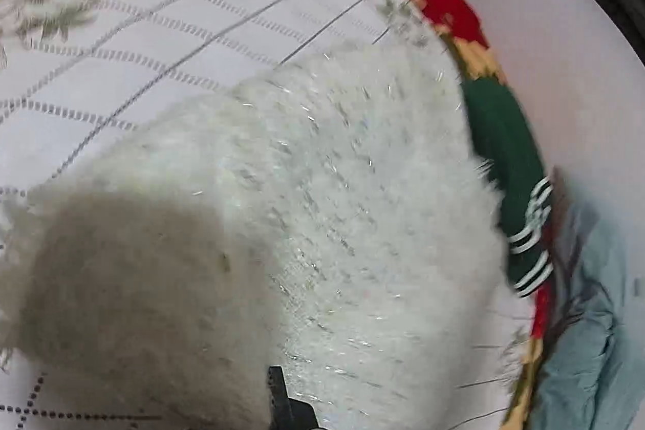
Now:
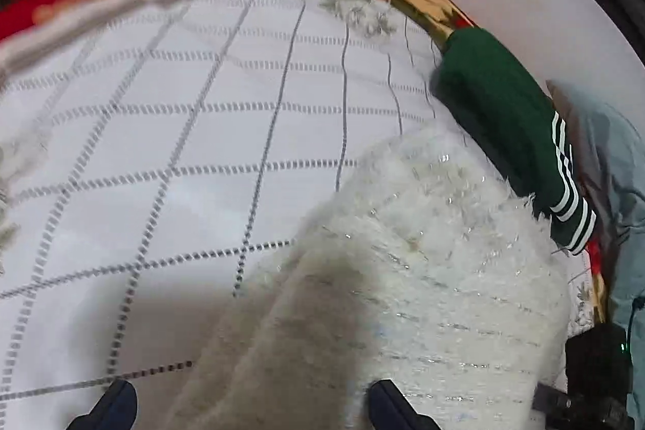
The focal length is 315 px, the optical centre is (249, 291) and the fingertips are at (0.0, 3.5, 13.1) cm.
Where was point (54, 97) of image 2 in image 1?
out of view
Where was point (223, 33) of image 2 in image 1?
out of view
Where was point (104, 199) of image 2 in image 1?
[163, 31]
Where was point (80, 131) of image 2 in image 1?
out of view
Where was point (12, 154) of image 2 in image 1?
out of view
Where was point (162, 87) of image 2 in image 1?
out of view
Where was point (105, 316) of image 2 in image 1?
[129, 86]
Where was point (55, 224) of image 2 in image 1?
[122, 27]
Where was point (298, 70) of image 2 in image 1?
[333, 33]
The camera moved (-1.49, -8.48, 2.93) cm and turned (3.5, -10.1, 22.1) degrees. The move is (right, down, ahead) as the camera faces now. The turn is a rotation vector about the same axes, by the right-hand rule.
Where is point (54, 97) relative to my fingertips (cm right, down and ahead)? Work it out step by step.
In image 1: out of view, so can't triangulate
Depth by eye ≈ 14.0 cm
Right of the camera ≈ -12.2 cm
Down from the camera ≈ -12.2 cm
Offset = (right, down, depth) - fingertips = (-12.2, -12.2, 14.0) - (0.0, 3.5, 13.1) = (-12.2, -15.7, 0.9) cm
Is that point where the fingertips would close? no
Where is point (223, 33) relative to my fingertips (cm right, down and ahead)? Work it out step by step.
In image 1: out of view, so can't triangulate
Depth by eye ≈ 18.3 cm
Right of the camera ≈ -2.0 cm
Down from the camera ≈ -20.1 cm
Offset = (right, down, depth) - fingertips = (-2.0, -20.1, 18.3) - (0.0, 3.5, 13.1) = (-2.0, -23.6, 5.2) cm
Is that point where the fingertips would close? no
